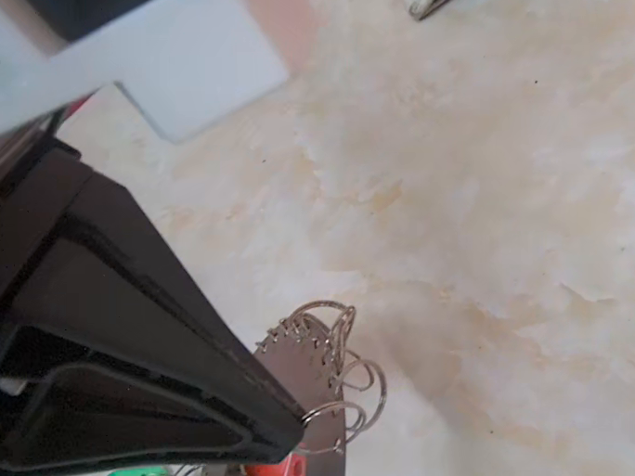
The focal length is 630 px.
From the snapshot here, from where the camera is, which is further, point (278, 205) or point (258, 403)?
point (278, 205)

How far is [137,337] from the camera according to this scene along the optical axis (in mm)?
161

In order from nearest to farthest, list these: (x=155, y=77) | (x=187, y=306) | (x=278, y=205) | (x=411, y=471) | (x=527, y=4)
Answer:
1. (x=155, y=77)
2. (x=187, y=306)
3. (x=411, y=471)
4. (x=527, y=4)
5. (x=278, y=205)

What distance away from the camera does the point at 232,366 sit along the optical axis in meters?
0.178

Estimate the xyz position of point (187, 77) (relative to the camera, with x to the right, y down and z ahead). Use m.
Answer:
(-0.019, -0.025, 0.117)

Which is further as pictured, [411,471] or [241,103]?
[411,471]

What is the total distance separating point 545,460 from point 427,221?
0.449 feet

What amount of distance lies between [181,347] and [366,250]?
0.179 m

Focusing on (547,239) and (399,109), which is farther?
(399,109)

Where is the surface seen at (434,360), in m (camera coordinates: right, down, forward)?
(0.051, 0.051, 0.275)

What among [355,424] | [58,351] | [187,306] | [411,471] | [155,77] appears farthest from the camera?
[355,424]

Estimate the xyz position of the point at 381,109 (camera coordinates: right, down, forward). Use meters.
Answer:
(0.041, -0.073, 0.396)

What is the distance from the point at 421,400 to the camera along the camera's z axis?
269 mm

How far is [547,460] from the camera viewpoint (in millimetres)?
218

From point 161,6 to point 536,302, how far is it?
193 millimetres

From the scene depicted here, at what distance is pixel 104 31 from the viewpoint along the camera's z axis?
114 mm

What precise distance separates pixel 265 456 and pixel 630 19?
0.881ft

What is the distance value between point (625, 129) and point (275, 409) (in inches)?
7.83

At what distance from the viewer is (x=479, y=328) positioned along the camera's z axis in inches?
10.58

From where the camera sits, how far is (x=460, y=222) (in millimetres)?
307

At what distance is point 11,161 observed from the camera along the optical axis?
6.87 inches

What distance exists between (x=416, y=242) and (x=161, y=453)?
166 mm

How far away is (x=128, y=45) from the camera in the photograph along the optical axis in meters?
0.114
